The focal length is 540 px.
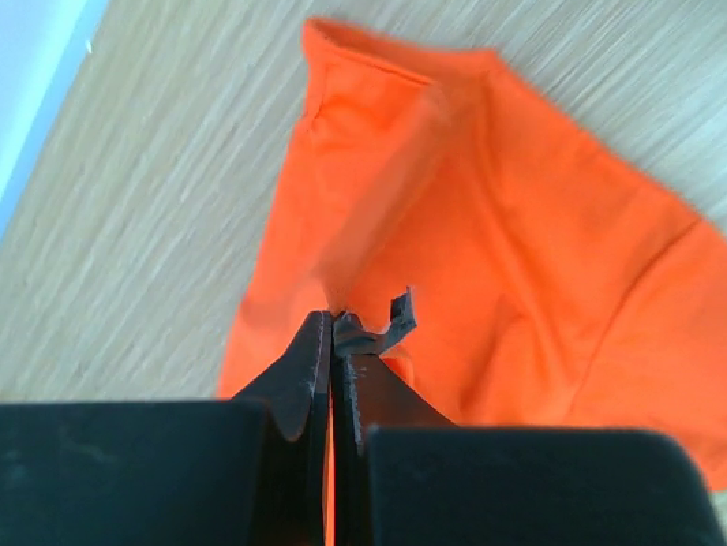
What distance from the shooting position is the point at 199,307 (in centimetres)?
45.5

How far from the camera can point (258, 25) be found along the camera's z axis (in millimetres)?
368

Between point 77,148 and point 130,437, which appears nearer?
point 130,437

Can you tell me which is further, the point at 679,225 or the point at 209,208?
the point at 209,208

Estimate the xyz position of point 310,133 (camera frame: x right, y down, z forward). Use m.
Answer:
(-0.036, -0.094, 0.354)

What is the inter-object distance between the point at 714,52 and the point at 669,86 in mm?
24

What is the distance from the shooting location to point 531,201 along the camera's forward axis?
1.028 ft

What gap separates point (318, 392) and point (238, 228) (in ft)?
1.14

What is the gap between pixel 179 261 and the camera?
1.483 feet

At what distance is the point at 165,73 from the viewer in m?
0.41

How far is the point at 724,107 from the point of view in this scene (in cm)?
27.4

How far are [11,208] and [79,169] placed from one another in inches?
4.79

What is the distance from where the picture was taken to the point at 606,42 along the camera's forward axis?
288 mm

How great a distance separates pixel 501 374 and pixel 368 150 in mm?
162

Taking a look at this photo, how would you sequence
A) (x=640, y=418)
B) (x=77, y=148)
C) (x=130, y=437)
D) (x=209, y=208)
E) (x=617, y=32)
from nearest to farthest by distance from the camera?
1. (x=130, y=437)
2. (x=617, y=32)
3. (x=640, y=418)
4. (x=209, y=208)
5. (x=77, y=148)

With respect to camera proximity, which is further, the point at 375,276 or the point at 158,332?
the point at 158,332

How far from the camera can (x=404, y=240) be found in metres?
0.34

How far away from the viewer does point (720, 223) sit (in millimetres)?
287

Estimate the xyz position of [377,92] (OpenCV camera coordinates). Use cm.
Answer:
(0.8, -10.9, 32.0)

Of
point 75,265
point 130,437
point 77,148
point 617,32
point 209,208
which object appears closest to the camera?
point 130,437

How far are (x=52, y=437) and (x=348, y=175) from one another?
0.31 metres

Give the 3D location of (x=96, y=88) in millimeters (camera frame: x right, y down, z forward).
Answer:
(-231, -160, 445)
